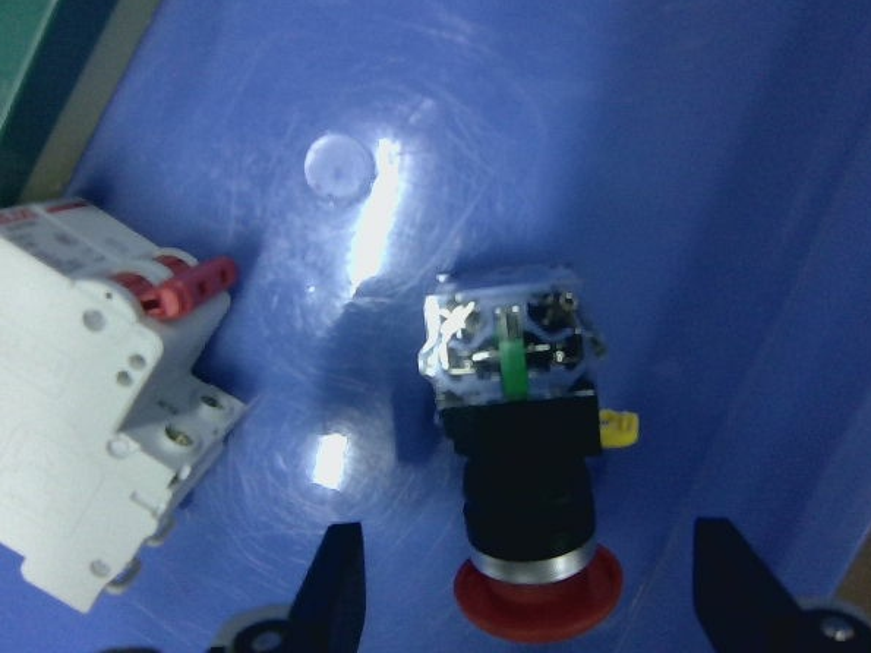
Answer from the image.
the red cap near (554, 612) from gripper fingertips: 2.2 cm
